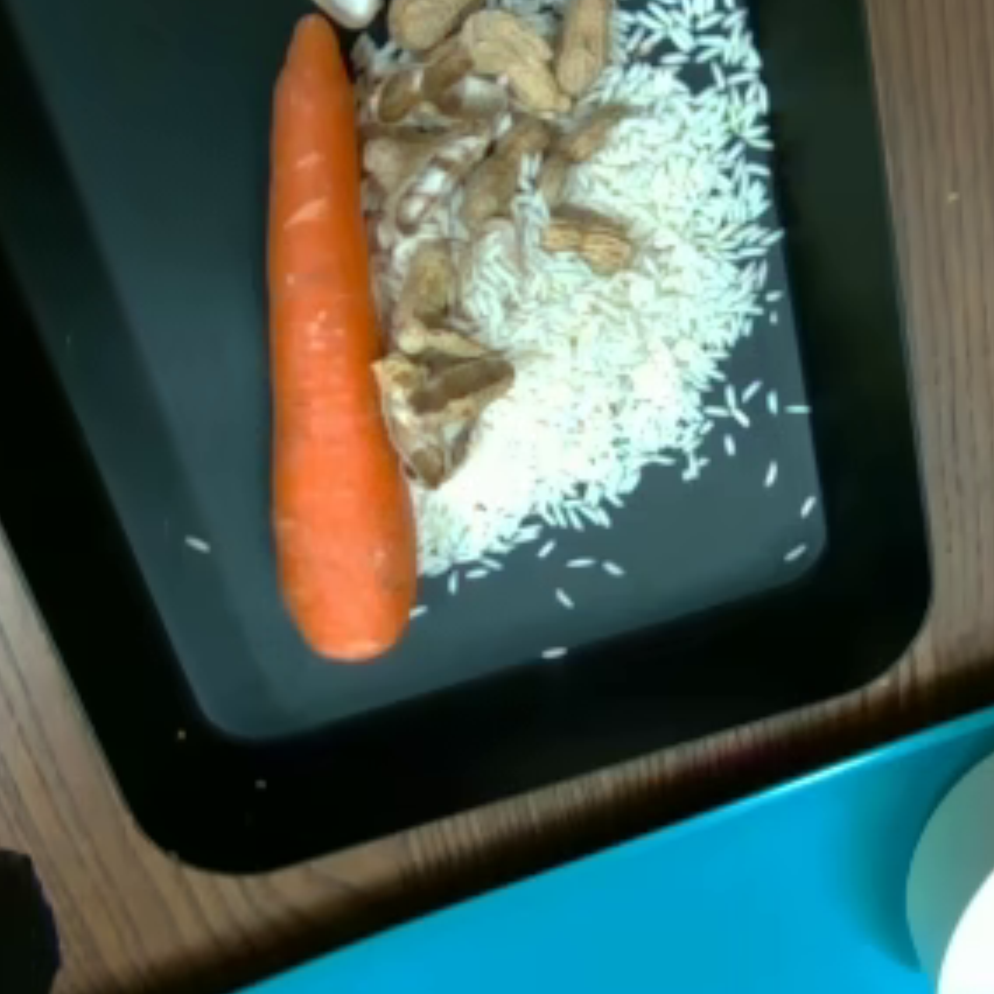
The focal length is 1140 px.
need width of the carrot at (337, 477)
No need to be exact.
Just about 2 cm.
